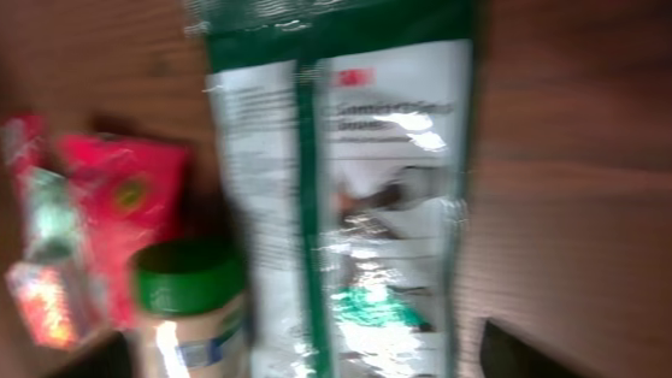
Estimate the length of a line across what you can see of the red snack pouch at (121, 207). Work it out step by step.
True span ≈ 14.1 cm
Endpoints: (116, 325), (125, 137)
Span in pixels = √((125 - 116)² + (325 - 137)²) = 188 px
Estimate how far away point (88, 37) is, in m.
0.278
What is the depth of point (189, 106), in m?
0.248
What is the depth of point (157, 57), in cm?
25.0
